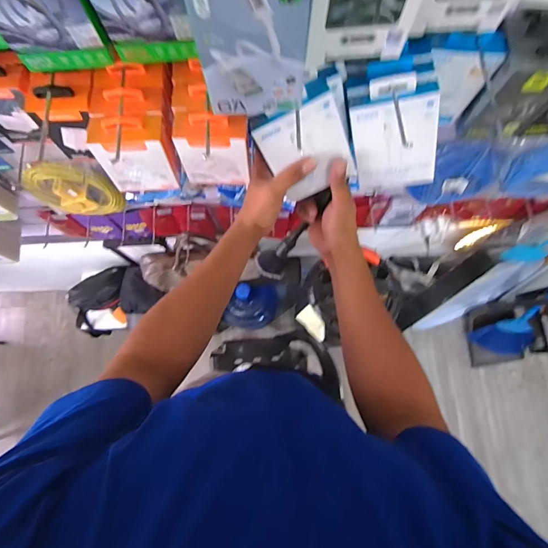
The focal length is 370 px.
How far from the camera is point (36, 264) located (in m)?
1.753

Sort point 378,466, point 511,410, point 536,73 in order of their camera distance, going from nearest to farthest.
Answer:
point 378,466, point 536,73, point 511,410

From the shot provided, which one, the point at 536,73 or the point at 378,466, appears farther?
the point at 536,73

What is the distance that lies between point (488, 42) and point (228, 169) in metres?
0.349

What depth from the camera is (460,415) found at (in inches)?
68.22

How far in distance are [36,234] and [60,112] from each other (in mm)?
748

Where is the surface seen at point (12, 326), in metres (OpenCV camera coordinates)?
(-1.256, 0.250, 1.761)

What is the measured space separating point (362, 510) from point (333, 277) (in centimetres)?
33.8

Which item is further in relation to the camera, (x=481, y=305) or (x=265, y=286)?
(x=481, y=305)

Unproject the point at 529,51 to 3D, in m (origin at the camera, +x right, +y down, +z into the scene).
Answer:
(0.302, -0.263, 0.429)

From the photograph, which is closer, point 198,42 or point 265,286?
point 198,42

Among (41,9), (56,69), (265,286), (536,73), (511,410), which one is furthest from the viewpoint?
(511,410)

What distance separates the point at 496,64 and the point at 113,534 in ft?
1.965

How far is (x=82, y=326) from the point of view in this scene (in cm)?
149.8

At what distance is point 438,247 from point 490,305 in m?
0.571

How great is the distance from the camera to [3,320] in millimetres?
1778

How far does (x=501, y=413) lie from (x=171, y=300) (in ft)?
5.948

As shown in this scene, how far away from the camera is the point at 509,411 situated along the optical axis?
1686mm

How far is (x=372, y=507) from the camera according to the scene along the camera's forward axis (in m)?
0.233

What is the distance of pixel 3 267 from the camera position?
1608mm

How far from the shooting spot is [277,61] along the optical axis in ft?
1.030

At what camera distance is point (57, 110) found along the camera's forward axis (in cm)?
40.5

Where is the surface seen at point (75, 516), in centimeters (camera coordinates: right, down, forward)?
(-10.6, 12.9, 19.6)
